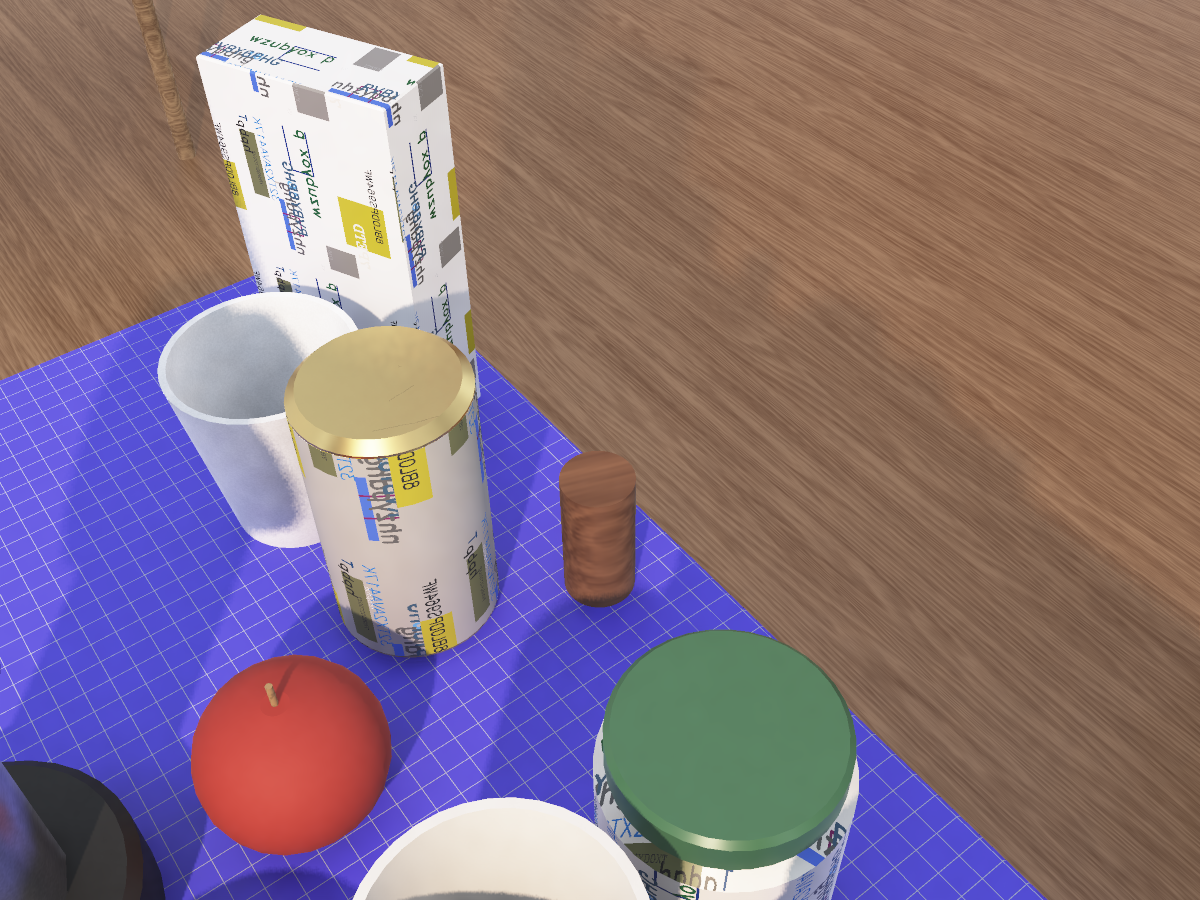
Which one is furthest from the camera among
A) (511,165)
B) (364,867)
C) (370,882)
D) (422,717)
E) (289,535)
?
(511,165)

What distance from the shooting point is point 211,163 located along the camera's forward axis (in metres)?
1.937

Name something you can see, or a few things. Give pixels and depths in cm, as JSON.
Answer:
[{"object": "cup", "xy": [249, 382], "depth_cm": 53.8}, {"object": "can", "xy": [397, 486], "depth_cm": 41.9}]

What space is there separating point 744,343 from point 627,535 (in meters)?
1.161

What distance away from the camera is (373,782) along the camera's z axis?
1.367 ft

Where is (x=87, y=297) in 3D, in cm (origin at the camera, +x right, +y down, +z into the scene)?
(-70.5, -21.0, 170.7)

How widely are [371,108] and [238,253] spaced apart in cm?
139.8

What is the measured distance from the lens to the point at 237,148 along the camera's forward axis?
505 mm

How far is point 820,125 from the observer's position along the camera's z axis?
1.989m

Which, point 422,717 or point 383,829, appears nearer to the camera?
point 383,829

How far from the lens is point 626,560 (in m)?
0.496

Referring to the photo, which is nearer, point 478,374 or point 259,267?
point 259,267

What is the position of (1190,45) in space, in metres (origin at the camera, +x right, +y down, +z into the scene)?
(1.024, -0.701, 2.152)

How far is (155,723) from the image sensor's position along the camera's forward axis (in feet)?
1.558

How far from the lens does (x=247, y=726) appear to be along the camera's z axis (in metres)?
0.403

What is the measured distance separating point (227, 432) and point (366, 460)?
89 mm

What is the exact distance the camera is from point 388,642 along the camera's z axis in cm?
48.4

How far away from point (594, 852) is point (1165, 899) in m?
0.961
